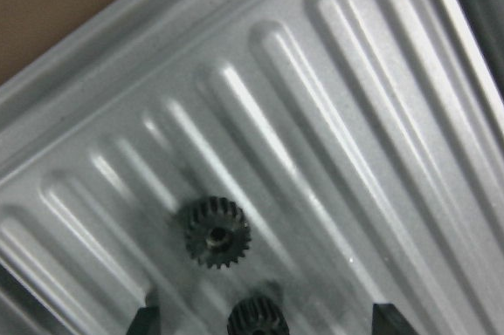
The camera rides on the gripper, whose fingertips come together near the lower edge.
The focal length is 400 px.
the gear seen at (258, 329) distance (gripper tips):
1.8 cm.
